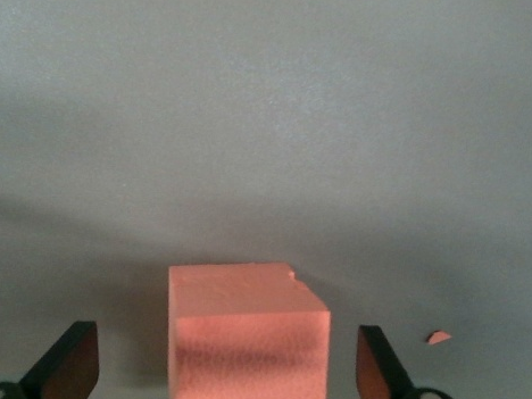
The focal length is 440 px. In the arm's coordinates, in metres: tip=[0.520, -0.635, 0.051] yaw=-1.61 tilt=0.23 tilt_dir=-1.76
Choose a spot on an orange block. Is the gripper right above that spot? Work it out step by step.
Orange block: at (248, 326)
Going straight down, the gripper lands at: (228, 349)
Offset right in the picture ≈ 0.005 m
Offset up in the picture ≈ 0.014 m
Picture right, in the arm's axes = (cos(yaw), sin(yaw)) = (cos(-1.61), sin(-1.61)) = (-0.039, -0.999)
Picture up, in the arm's axes = (-sin(yaw), cos(yaw)) = (0.999, -0.039)
Move = offset right × picture right + offset up × picture up = 0.005 × (-0.039, -0.999) + 0.014 × (0.999, -0.039) = (0.014, -0.006) m
New position = tip + move = (0.520, -0.635) + (0.014, -0.006) = (0.534, -0.641) m
Length of the move = √(0.014² + (-0.006)²) = 0.015 m
Lined up (within 0.02 m)? 0.015 < 0.02, so yes
